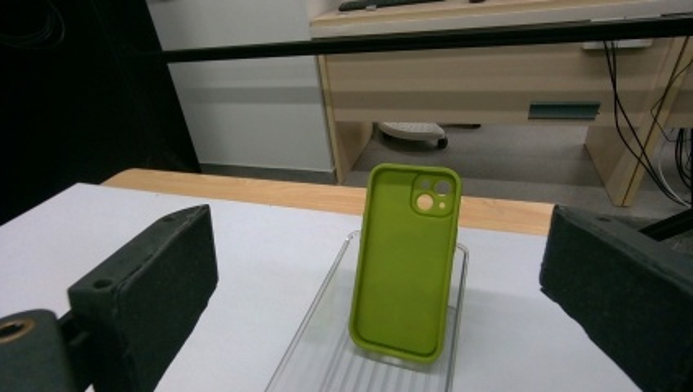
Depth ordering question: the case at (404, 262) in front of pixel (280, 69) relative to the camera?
yes
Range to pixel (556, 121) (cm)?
126.6 cm
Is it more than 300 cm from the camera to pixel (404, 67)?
no
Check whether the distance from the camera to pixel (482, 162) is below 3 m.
yes
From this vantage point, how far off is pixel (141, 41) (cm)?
133.3 cm
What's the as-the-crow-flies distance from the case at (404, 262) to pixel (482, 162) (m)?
1.597 m
